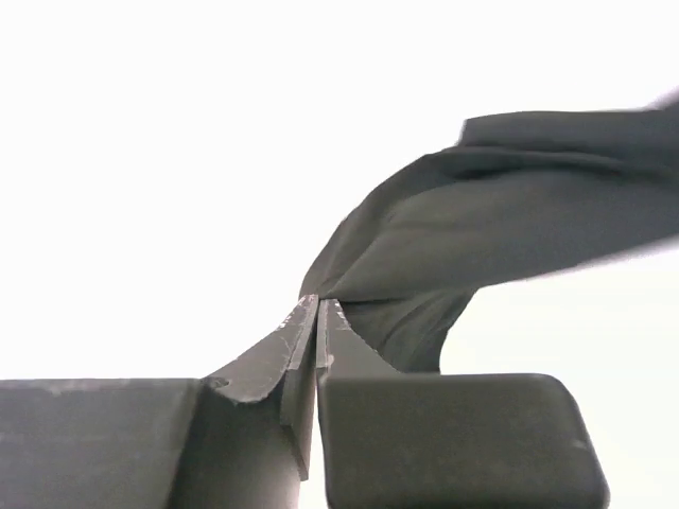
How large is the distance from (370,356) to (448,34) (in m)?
0.416

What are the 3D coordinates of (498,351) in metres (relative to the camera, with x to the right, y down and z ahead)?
(0.150, 0.082, 0.372)

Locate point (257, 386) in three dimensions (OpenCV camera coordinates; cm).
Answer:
(-1.3, 2.2, 7.2)

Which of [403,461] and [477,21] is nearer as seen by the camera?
[403,461]

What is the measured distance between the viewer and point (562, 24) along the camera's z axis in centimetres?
34.0

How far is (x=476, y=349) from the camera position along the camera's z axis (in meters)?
0.385

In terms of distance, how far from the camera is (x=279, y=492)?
6.6cm

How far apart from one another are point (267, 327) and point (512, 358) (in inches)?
8.62

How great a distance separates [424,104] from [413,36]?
7.7 cm

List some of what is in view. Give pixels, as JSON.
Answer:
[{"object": "trousers", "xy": [499, 212]}]

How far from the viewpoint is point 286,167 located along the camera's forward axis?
0.428 meters

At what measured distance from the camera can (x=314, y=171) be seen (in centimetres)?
46.2

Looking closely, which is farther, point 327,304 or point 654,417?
point 654,417

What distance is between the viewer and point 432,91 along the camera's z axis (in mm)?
418

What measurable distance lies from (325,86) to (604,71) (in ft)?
0.976

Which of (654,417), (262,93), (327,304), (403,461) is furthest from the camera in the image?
(262,93)

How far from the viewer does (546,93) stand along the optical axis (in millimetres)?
347

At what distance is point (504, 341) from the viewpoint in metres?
0.368
